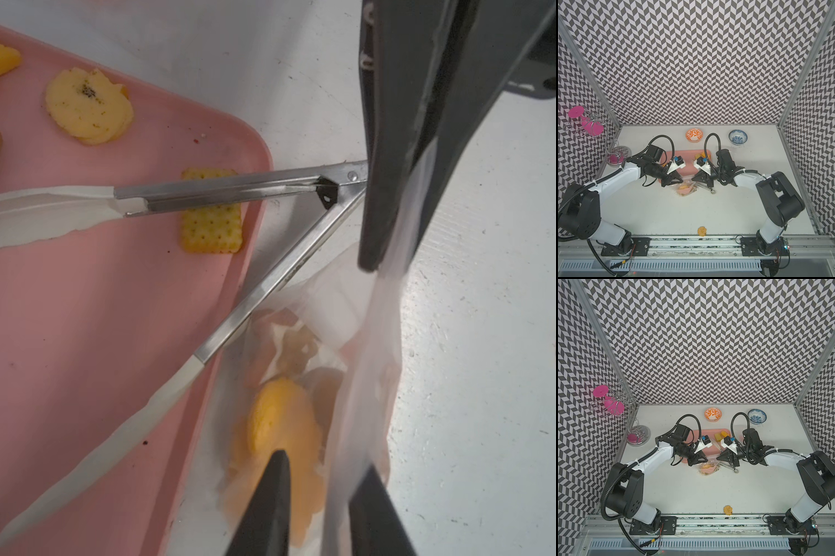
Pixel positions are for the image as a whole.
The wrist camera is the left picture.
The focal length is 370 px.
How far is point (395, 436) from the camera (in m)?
0.211
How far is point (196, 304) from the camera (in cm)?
20.2
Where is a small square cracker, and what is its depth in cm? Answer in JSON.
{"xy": [211, 234], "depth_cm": 20.6}
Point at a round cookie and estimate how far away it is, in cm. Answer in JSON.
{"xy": [87, 107], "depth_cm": 20.9}
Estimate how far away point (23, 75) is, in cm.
21.8
